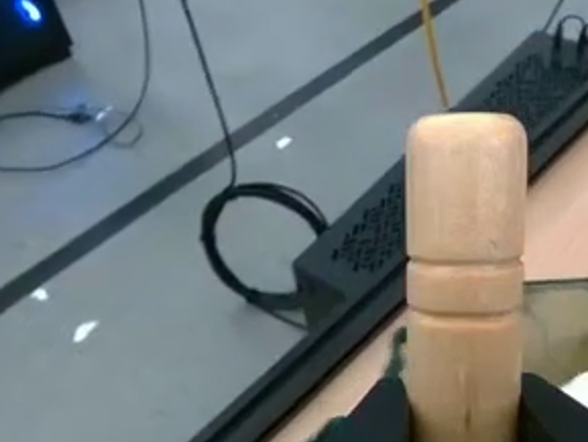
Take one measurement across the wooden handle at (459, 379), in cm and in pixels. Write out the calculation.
Actual size: about 1.7 cm
Opposite edges: (405, 379), (519, 380)
Size in pixels = sqrt((519 - 405)^2 + (380 - 379)^2) = 114 px
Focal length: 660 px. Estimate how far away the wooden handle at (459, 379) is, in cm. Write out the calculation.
Distance = focal length * actual size / size in pixels = 660 * 1.7 / 114 = 9.8 cm
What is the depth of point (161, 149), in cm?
181.7
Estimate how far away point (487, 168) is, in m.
0.090
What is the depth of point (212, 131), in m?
1.860
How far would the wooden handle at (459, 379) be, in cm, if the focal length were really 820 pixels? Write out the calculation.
Distance = focal length * actual size / size in pixels = 820 * 1.7 / 114 = 12.2 cm
